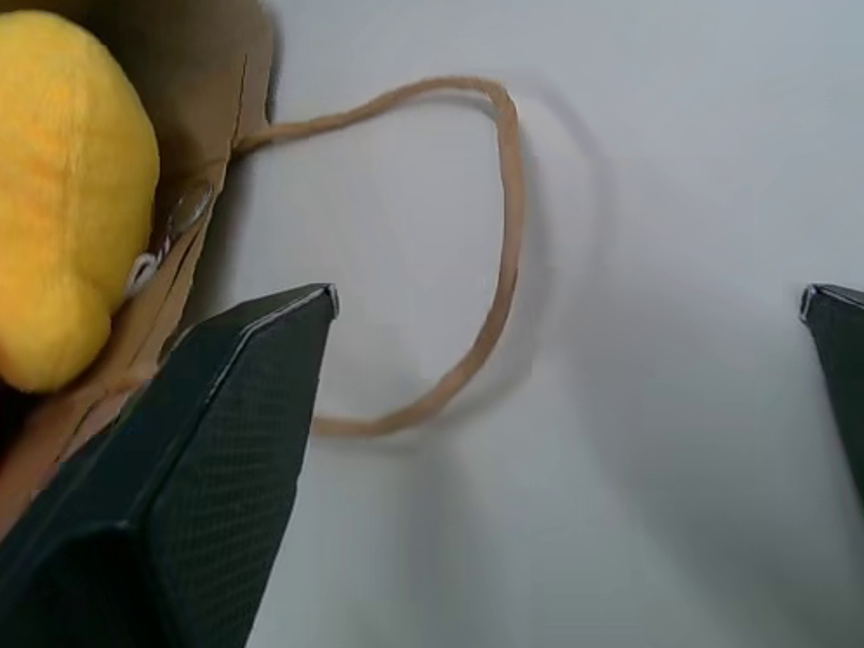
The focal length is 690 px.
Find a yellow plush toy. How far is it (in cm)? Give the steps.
Pixel: (66, 143)
Endpoints: (67, 21), (67, 383)
Size in pixels = 383 − 21 = 362 px
True size ≈ 8.6 cm
Depth = focal length × true size / size in pixels = 690 × 8.6 / 362 = 16.4 cm
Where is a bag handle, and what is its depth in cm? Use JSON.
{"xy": [418, 412], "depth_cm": 12.0}
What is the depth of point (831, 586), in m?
0.09
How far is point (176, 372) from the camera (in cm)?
6.7
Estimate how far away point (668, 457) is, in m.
0.10
